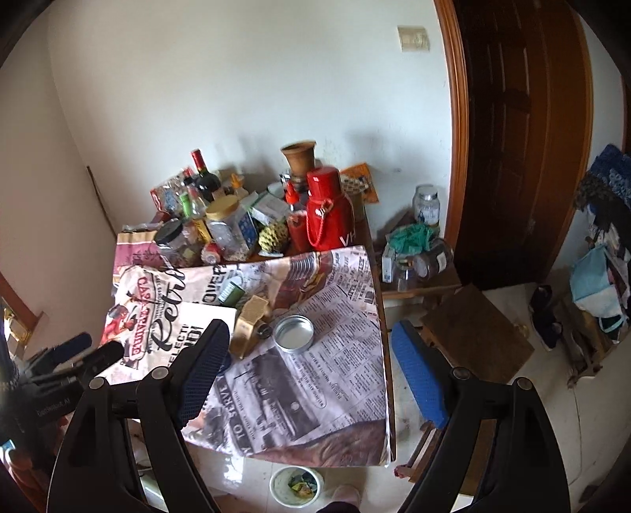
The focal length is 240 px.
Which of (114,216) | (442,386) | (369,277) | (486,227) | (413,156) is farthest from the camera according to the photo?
(486,227)

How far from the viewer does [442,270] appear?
0.72m

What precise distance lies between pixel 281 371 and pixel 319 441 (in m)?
0.14

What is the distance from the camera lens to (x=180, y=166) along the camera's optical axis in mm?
762

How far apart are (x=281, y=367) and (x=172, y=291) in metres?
0.40

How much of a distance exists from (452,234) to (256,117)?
849mm

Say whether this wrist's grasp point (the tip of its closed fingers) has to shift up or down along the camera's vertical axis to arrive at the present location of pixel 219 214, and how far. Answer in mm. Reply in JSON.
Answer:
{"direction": "up", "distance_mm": 146}

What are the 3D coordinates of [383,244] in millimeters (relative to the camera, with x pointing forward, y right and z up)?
(936, 296, 66)

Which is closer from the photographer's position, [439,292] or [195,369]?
[195,369]

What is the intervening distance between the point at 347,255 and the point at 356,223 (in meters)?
0.15

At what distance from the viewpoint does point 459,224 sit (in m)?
0.83

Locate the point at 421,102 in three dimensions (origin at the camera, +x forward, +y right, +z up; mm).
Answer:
(560, 341, 482)

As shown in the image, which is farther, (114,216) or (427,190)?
(114,216)

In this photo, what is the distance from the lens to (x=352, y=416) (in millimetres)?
290

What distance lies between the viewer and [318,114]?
24.96 inches

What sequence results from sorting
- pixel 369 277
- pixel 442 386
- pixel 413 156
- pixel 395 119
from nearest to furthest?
pixel 442 386
pixel 369 277
pixel 395 119
pixel 413 156

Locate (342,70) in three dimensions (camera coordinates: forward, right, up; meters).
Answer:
(0.530, 0.095, 0.544)

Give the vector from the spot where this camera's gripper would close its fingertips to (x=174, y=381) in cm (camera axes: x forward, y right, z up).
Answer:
(-6.2, -4.8, -0.5)

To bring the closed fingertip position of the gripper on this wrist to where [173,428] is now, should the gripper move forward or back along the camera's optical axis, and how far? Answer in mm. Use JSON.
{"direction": "back", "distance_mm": 81}

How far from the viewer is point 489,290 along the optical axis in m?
1.15

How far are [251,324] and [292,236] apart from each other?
252 millimetres

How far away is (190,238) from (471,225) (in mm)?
1760

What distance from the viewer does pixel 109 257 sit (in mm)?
903

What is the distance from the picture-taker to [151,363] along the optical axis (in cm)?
42.2

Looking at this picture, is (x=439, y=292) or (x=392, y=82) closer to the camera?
(x=392, y=82)

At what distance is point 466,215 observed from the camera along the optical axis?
146.3cm

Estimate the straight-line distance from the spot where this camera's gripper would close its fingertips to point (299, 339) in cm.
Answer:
29.9
